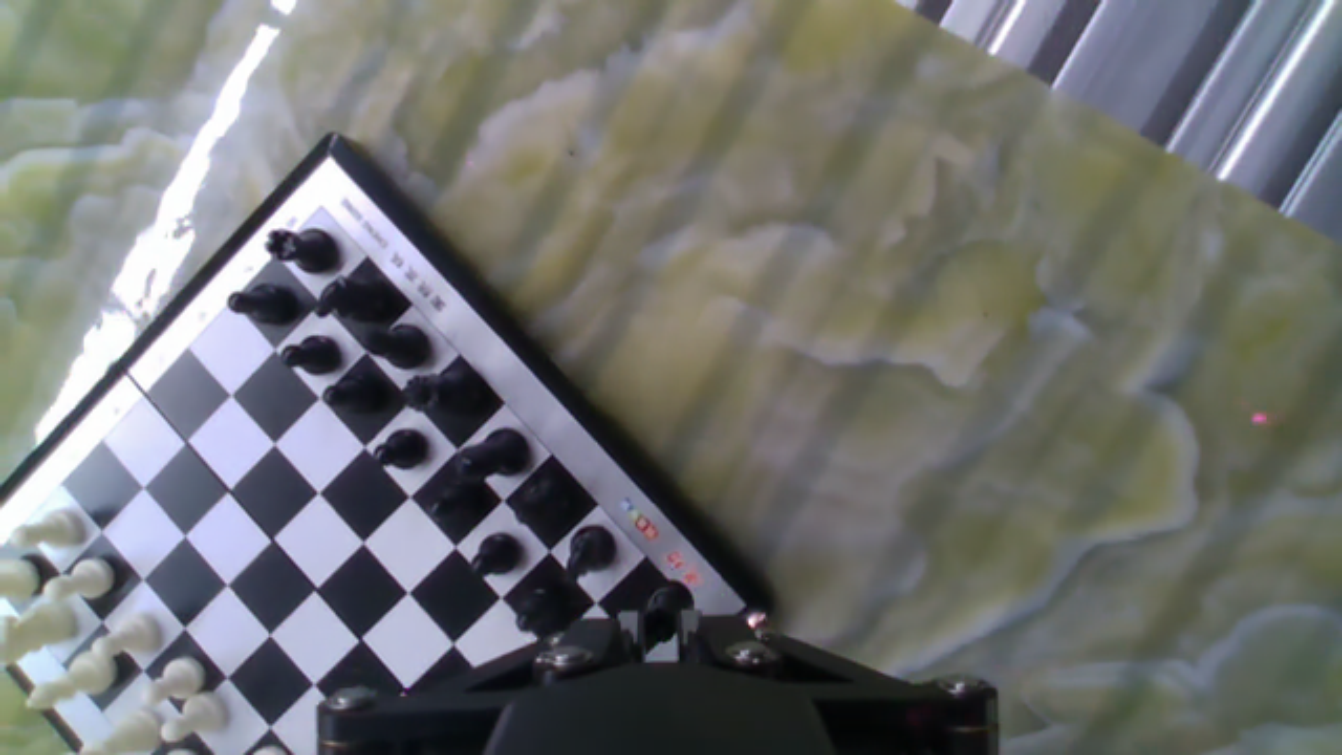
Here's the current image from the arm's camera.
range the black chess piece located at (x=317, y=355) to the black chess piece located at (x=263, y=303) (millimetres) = 24
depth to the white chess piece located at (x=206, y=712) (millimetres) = 319
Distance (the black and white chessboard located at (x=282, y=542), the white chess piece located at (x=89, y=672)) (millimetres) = 82
